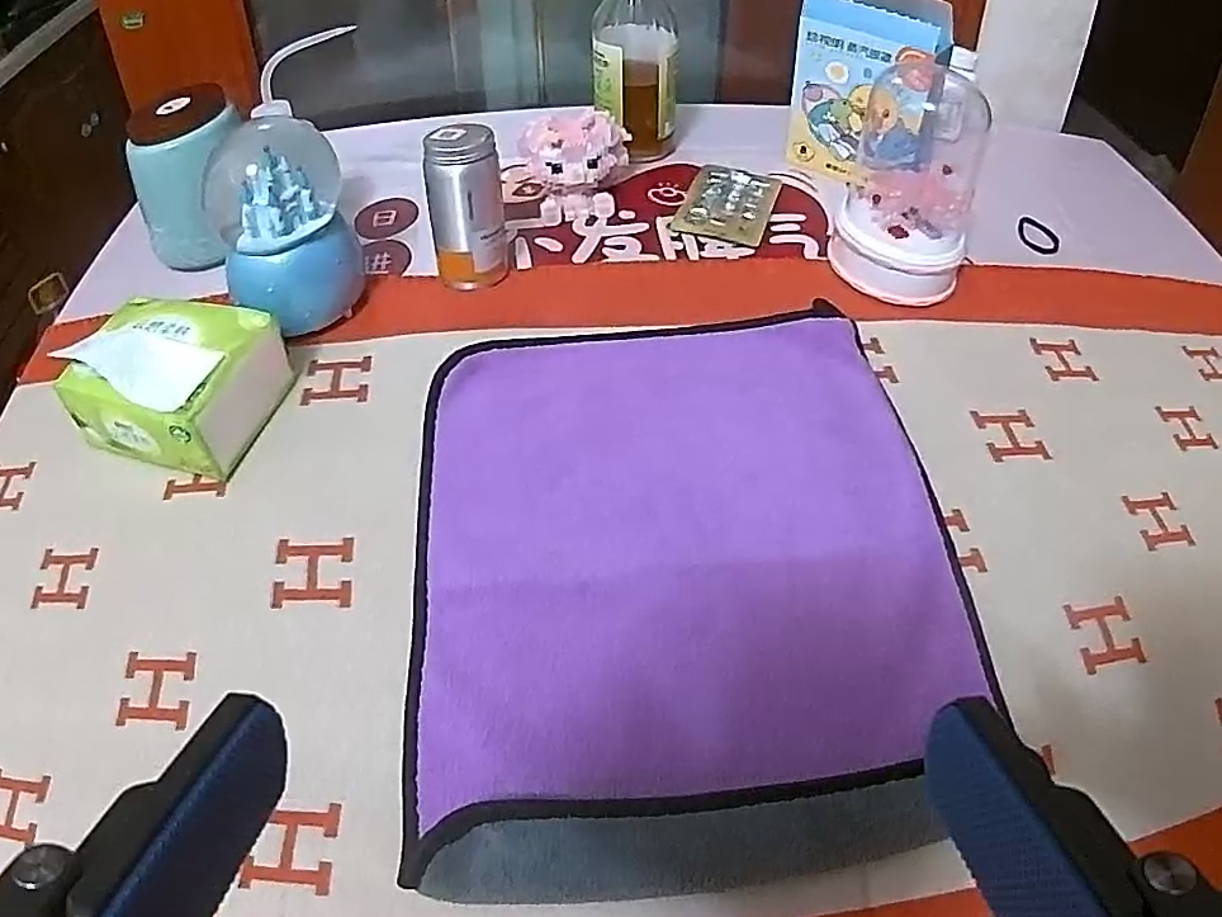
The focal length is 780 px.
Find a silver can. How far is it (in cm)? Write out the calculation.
Pixel: (467, 207)
Opposite edges: (427, 212), (504, 201)
Size in the image = √((504 - 427)² + (212 - 201)²) = 78 px
Physical size ≈ 5.3 cm
Distance from the camera = focal length × physical size / size in the image = 780 × 5.3 / 78 = 53.0 cm
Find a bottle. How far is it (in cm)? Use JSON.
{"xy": [635, 57], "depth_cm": 58.5}
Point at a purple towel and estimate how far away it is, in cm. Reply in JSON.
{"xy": [680, 565], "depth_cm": 40.1}
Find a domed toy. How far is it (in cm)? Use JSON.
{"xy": [908, 197], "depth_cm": 49.4}
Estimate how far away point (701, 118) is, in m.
0.732
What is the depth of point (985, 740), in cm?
9.4
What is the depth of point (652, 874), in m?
0.292
